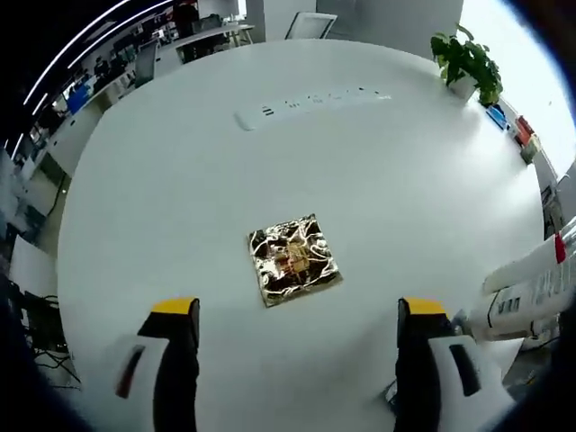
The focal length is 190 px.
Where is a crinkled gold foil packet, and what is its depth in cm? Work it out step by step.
Location: (292, 260)
Edge pixels: (255, 272), (327, 244)
Apparent size = √((327 − 255)² + (272 − 244)²) = 77 px
True size ≈ 6.5 cm
Distance from the camera = focal length × true size / apparent size = 190 × 6.5 / 77 = 16.0 cm
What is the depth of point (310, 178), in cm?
19.4
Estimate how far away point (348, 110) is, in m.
0.258
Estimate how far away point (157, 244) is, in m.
0.159
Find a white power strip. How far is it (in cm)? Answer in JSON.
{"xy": [306, 103], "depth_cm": 26.3}
